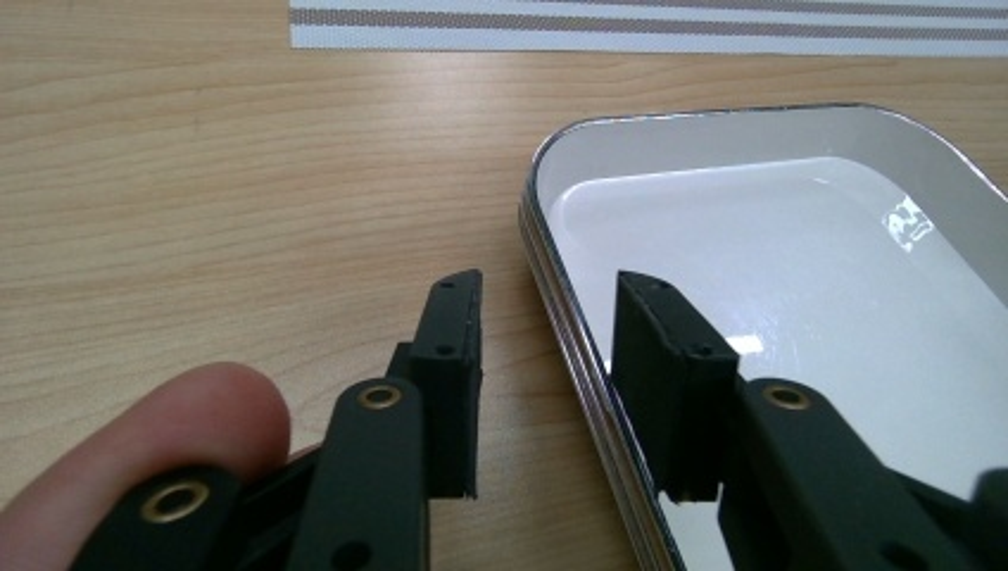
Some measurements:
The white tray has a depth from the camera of 17.2 centimetres.
